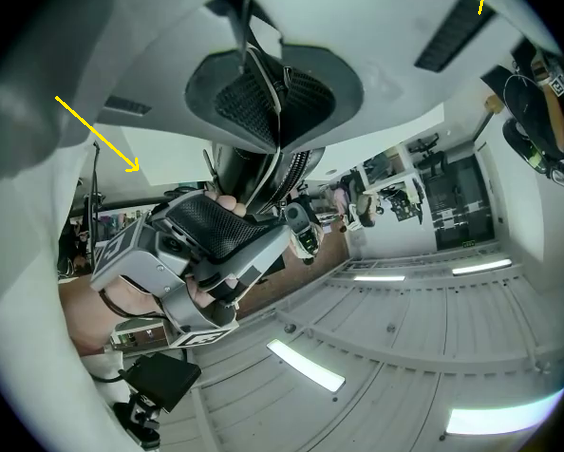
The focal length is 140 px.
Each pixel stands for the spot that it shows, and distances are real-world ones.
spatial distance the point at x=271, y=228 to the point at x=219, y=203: 0.06 m
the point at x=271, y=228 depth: 0.15 m
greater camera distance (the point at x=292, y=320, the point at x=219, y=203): the point at x=292, y=320
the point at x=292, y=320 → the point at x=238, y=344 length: 1.14 m
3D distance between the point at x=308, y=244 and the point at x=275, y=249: 1.96 m
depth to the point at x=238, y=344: 2.24 m
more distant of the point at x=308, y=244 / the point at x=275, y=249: the point at x=308, y=244
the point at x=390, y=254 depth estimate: 3.77 m
